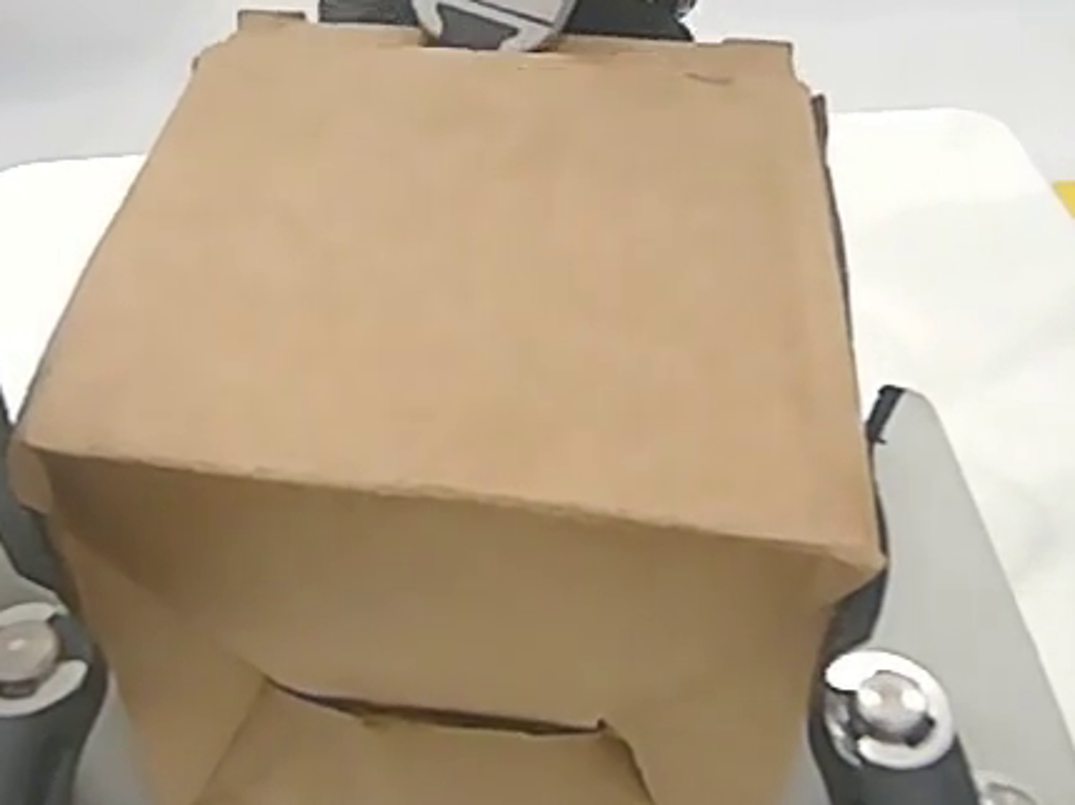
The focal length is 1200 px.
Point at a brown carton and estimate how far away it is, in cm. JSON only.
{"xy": [463, 316], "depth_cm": 12.2}
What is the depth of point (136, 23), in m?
2.537
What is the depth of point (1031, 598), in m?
0.404
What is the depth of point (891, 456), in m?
0.118
